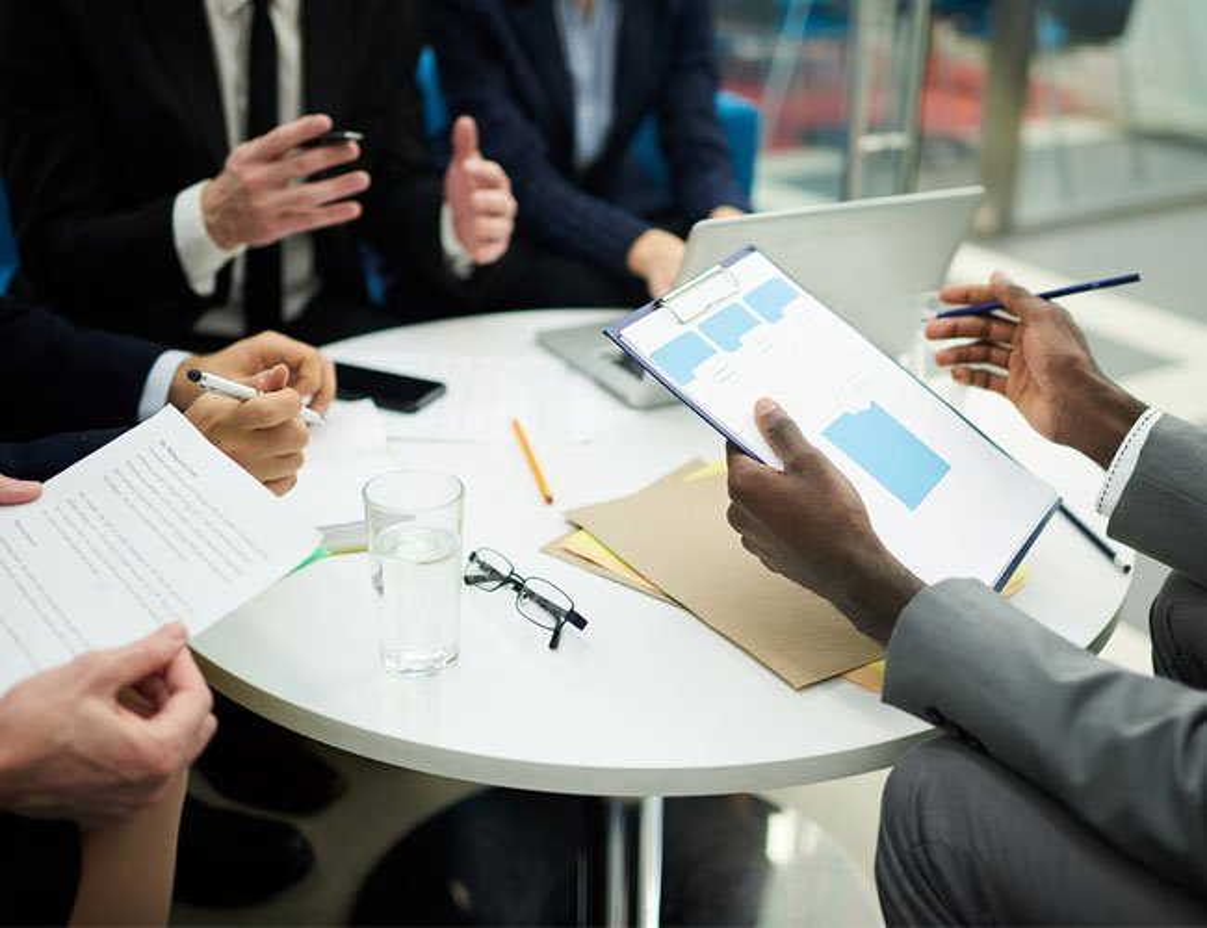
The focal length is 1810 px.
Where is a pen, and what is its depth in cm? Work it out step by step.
Pixel: (1044, 296)
Edge pixels: (934, 316), (1139, 277)
Apparent span = √((1139 - 934)² + (316 - 277)²) = 209 px
Real span ≈ 16.0 cm
Distance = focal length × real span / apparent span = 1810 × 16.0 / 209 = 138.6 cm
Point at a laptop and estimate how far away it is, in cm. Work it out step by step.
Pixel: (819, 260)
Edge pixels: (548, 349), (972, 219)
Apparent span = √((972 - 548)² + (349 - 219)²) = 443 px
Real span ≈ 35.2 cm
Distance = focal length × real span / apparent span = 1810 × 35.2 / 443 = 143.8 cm
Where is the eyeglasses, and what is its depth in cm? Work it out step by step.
Pixel: (528, 592)
Edge pixels: (470, 557), (584, 628)
Apparent span = √((584 - 470)² + (628 - 557)²) = 134 px
Real span ≈ 8.8 cm
Distance = focal length × real span / apparent span = 1810 × 8.8 / 134 = 118.9 cm
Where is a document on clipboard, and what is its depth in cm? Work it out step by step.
Pixel: (843, 414)
Edge pixels: (669, 296), (1029, 544)
Apparent span = √((1029 - 669)² + (544 - 296)²) = 437 px
Real span ≈ 29.0 cm
Distance = focal length × real span / apparent span = 1810 × 29.0 / 437 = 120.1 cm
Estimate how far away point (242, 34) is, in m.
1.762
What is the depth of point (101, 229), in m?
1.703
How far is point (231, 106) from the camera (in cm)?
176.8
